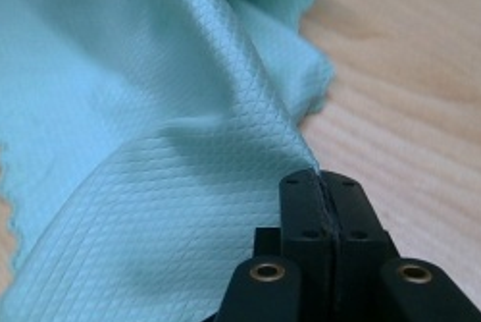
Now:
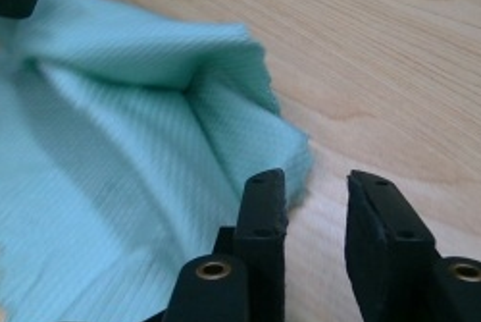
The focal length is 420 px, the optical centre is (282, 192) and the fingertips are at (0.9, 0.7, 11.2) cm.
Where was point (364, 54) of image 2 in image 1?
out of view
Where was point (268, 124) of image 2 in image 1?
[285, 38]
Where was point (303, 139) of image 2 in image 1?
[319, 55]
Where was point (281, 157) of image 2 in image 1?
[296, 70]
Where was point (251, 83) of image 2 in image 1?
out of view
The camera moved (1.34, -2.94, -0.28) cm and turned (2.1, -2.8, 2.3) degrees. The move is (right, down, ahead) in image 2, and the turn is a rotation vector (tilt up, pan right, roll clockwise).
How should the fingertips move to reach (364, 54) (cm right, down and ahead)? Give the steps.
In image 1: out of view, so can't triangulate
Estimated depth ~ 20.6 cm
Right of the camera = (x - centre x) * depth / focal length = (364 - 282) * 20.6 / 420 = 4.0 cm
Down from the camera = (y - centre y) * depth / focal length = (54 - 192) * 20.6 / 420 = -6.8 cm
Offset = (right, down, depth) - fingertips = (4.0, -6.8, 20.6) - (0.9, 0.7, 11.2) = (3.1, -7.5, 9.4) cm
Would closing now pinch that exact spot? no
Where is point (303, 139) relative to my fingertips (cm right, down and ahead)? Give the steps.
In image 1: (319, 55)
Lens distortion: small
With the camera's turn undone = (319, 55) rotated by (-2.1, 2.8, -2.3) degrees = (334, 69)
Parallax in y = 69 - 139 = -70 px
Pixels from centre = 69 - 192 = -123 px
Depth = (focal length * move down - pixels from centre * move ahead) / parallax = (420 * (-2.94) - (-123) * (-0.28)) / (-70) = (-1234.8 - 34.44) / (-70) = -1269.24 / (-70) = 18.1 cm
Right of the camera = (x - centre x) * depth / focal length = (303 - 282) * 18.1 / 420 = 0.9 cm
Down from the camera = (y - centre y) * depth / focal length = (139 - 192) * 18.1 / 420 = -2.3 cm
Offset = (right, down, depth) - fingertips = (0.9, -2.3, 18.1) - (0.9, 0.7, 11.2) = (0.0, -3.0, 6.9) cm
Would closing now pinch that exact spot? no
